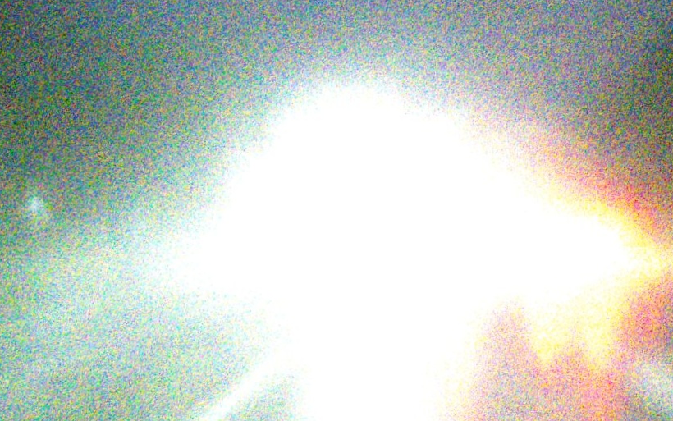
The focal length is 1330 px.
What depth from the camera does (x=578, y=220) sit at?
34.6 meters

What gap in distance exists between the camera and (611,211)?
3442 cm

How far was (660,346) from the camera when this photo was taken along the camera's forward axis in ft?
46.3

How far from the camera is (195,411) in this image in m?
9.51

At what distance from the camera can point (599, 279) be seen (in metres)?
34.5

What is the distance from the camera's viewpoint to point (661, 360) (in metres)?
13.3

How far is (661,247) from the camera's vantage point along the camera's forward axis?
3224cm
